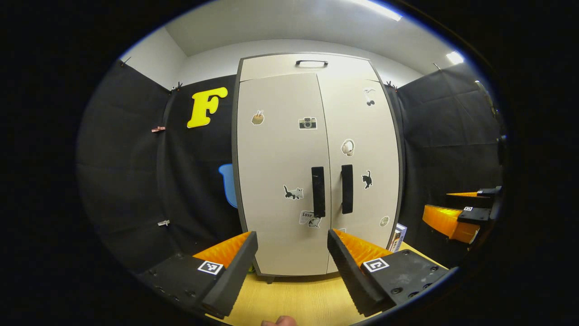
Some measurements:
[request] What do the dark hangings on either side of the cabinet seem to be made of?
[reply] They seem to be made of black fabric.
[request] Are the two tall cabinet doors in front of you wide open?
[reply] No, they're closed.
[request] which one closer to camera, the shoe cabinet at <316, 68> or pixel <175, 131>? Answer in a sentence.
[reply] In the depth comparison of the shoe cabinet at <316, 68> and pixel <175, 131>, the closer one is the shoe cabinet at <316, 68>.
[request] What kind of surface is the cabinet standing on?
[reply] A light wood-look surface.
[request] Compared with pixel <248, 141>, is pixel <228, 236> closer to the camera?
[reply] No
